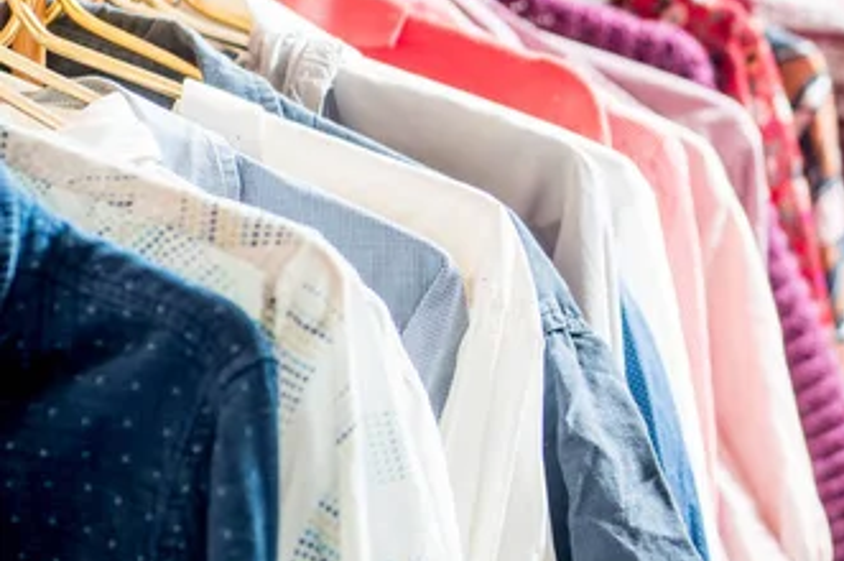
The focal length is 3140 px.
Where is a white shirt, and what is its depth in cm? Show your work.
Pixel: (546, 200)
Edges: (358, 57), (715, 501)
Apparent size = sqrt((715 - 358)^2 + (501 - 57)^2) = 570 px
Actual size: about 37.2 cm
Distance = focal length * actual size / apparent size = 3140 * 37.2 / 570 = 204.9 cm
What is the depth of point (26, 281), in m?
1.604
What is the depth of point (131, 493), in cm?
161.0
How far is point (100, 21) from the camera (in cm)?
209.6
